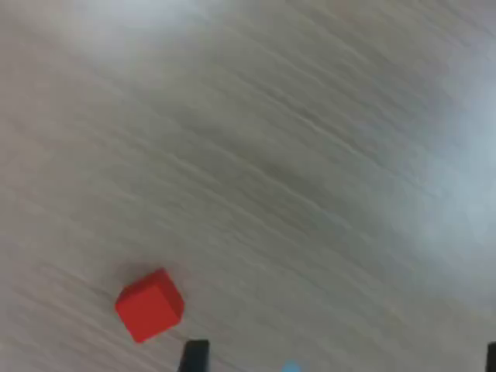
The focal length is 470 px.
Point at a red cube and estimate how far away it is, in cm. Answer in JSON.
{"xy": [150, 304], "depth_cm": 24.3}
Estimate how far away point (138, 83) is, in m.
0.248
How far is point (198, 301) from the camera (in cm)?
27.2
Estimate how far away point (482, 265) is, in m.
0.282
